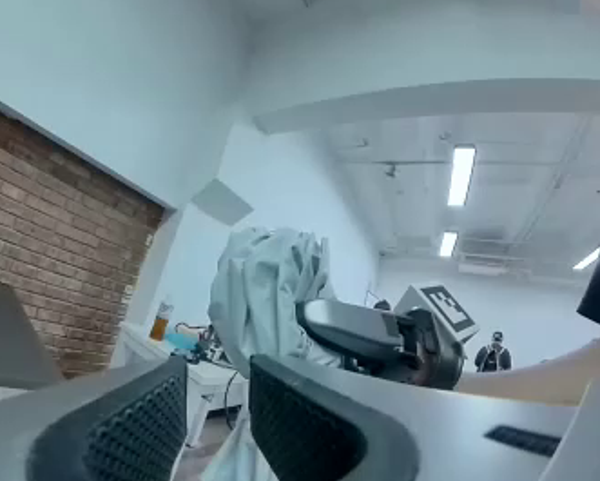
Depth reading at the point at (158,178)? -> Approx. 1.31 meters.
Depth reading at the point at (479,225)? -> Approx. 4.68 meters.
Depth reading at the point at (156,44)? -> Approx. 1.18 meters.
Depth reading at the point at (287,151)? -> Approx. 2.68 meters.
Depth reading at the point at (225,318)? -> Approx. 0.19 meters.
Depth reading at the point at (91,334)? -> Approx. 1.13 meters.
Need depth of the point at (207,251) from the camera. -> Approx. 1.61 meters.
